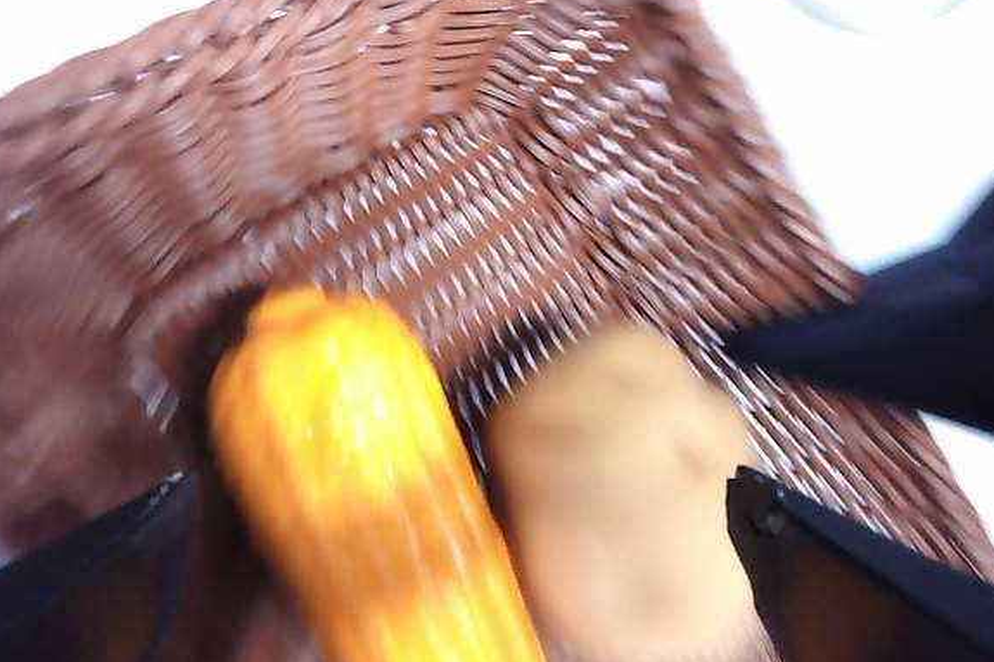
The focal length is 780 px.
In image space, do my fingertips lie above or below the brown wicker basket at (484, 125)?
below
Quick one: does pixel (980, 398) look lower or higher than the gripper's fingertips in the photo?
higher
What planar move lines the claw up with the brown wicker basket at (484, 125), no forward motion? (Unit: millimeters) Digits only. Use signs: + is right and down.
[+6, -48]
